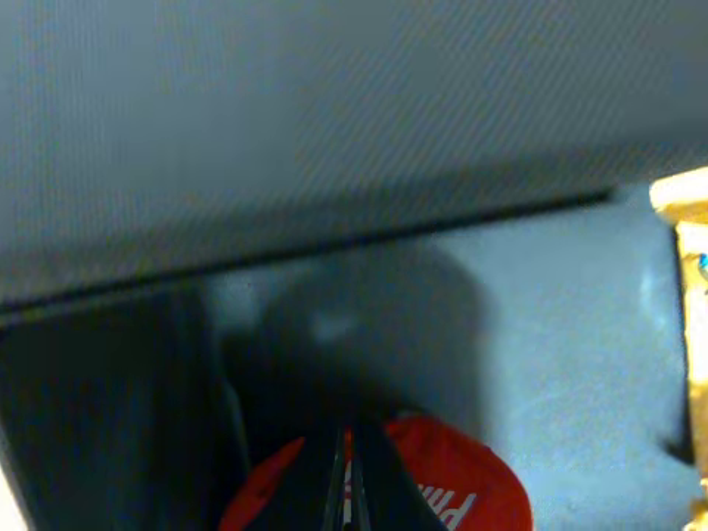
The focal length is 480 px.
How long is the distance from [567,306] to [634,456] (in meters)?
0.06

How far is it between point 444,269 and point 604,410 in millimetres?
71

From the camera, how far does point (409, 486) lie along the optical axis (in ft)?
0.21

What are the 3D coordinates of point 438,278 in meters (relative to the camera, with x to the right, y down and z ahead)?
(0.024, 0.004, 0.136)

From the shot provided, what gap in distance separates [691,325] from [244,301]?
130 millimetres

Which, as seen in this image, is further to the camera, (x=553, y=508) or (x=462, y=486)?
(x=553, y=508)

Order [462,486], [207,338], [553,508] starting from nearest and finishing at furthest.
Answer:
[462,486] < [207,338] < [553,508]

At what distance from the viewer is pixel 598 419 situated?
0.15 m

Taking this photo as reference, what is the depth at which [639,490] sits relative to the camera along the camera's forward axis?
0.520 feet

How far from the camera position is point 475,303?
139 millimetres

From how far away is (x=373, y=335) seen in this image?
139 mm

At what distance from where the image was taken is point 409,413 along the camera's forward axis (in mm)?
145

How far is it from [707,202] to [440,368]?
3.16 inches

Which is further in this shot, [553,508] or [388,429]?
[553,508]

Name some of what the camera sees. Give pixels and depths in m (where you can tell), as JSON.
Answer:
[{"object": "red can", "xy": [462, 480], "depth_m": 0.113}, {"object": "container", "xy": [77, 398]}]

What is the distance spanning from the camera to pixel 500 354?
0.14 meters

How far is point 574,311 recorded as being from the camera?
14.2cm

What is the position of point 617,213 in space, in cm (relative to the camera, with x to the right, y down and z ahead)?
(7.4, -1.5, 13.6)
